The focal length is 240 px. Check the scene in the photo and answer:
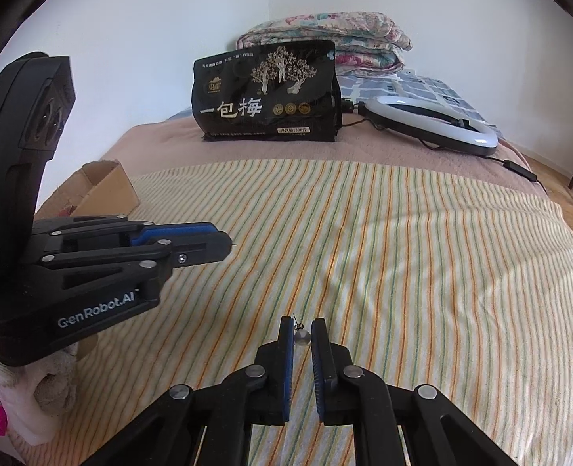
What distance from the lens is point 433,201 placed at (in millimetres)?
202

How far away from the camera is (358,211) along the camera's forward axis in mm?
203

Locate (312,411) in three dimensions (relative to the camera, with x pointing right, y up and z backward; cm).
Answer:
(1.3, -9.3, -10.2)

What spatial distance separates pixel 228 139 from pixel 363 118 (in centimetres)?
23.3

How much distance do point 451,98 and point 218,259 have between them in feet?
3.226

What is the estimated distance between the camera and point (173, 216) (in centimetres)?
23.9

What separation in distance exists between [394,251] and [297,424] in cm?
13.4

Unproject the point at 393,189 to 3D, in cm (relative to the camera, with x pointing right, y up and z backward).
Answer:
(10.3, 4.5, -22.0)

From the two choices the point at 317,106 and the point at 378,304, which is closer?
the point at 378,304

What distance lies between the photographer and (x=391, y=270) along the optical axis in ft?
0.514

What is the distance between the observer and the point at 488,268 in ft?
0.463

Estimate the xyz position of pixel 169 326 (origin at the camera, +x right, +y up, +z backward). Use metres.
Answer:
(-0.084, -0.063, -0.148)

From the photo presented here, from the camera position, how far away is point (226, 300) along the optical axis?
158 mm

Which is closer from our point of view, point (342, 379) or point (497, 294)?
point (342, 379)

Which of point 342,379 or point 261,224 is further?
point 261,224

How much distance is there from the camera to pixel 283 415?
56mm

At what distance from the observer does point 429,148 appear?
290mm

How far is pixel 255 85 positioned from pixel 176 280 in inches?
11.52

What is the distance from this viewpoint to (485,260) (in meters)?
0.146

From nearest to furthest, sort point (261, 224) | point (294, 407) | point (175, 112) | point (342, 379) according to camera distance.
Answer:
point (342, 379) → point (294, 407) → point (261, 224) → point (175, 112)

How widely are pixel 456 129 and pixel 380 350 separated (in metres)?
0.320

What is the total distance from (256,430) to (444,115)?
1.894ft

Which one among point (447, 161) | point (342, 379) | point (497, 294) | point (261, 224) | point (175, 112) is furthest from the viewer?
point (175, 112)
